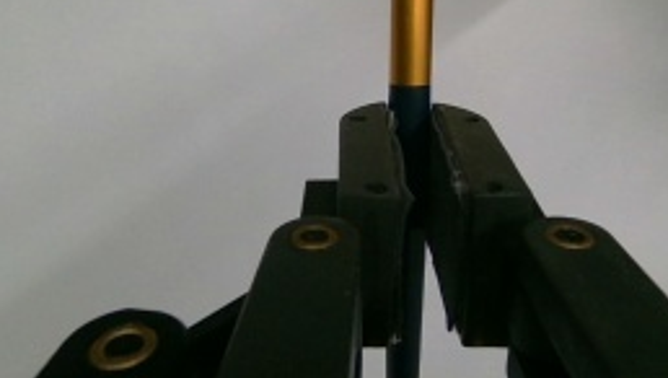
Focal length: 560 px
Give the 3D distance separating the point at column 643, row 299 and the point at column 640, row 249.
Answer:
8.6 inches
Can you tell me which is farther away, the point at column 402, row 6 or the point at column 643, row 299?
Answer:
the point at column 402, row 6
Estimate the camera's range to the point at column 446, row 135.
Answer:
3.6 inches
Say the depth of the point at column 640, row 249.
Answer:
9.8 inches
